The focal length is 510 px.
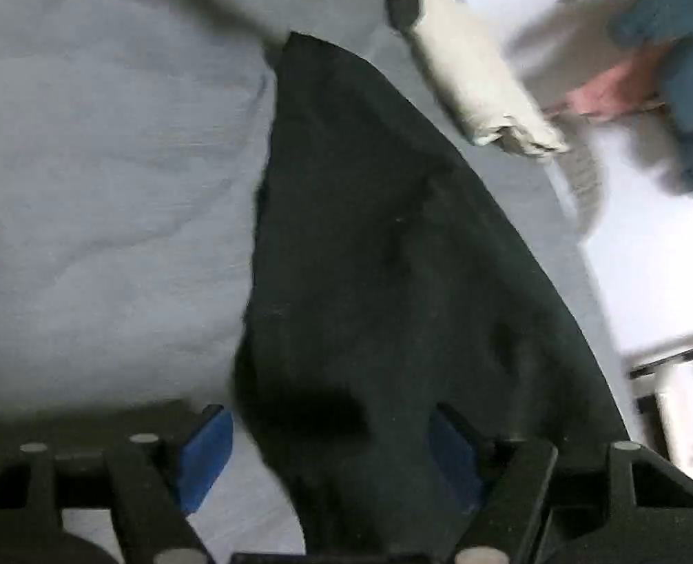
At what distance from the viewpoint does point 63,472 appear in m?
0.076

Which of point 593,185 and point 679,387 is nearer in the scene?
point 679,387

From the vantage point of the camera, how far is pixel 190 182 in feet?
0.603

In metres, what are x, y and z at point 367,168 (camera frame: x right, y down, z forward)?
(0.010, -0.056, 0.247)

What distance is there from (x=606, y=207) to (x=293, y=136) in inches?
59.68

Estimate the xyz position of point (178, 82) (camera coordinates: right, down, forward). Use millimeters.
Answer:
(-70, -84, 196)

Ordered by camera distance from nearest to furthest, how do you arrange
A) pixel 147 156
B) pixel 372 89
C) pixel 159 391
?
pixel 159 391 < pixel 147 156 < pixel 372 89

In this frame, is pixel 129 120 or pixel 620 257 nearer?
pixel 129 120

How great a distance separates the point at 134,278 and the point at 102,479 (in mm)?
89

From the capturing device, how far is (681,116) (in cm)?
99.7

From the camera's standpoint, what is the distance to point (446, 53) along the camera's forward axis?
15.46 inches

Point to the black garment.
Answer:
[392,257]

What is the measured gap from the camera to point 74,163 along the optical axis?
0.491ft

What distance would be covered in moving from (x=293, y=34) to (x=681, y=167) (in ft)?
4.850

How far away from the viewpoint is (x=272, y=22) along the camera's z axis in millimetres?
262

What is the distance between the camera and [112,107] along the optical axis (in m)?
0.167

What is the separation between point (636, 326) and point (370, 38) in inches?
57.59

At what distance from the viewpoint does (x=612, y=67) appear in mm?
1105
